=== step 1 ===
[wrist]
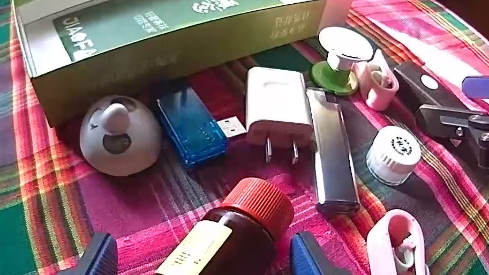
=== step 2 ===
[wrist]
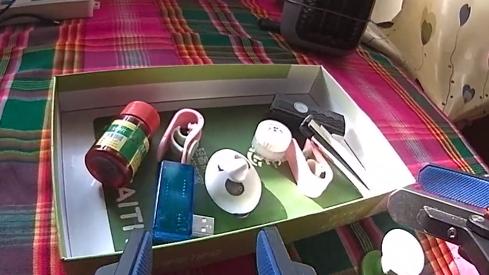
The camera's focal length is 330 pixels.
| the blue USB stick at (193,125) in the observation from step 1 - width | 2.4cm. |
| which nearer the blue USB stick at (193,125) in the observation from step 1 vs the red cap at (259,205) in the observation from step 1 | The red cap. |
